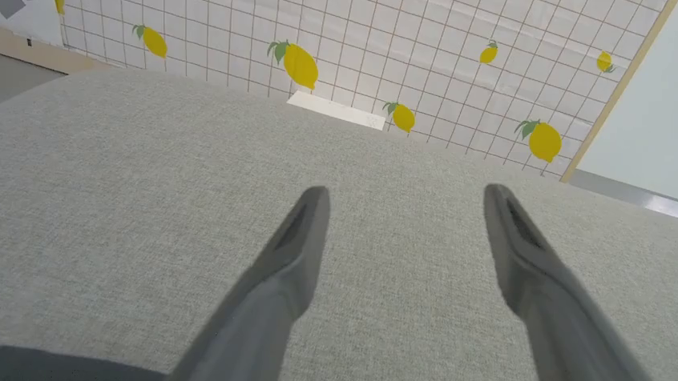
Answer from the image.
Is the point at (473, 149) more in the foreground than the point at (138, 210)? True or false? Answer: False
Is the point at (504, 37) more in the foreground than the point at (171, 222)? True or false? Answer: False
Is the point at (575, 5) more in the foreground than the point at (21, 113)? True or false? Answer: False
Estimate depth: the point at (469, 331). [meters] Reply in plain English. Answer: About 0.212 m.
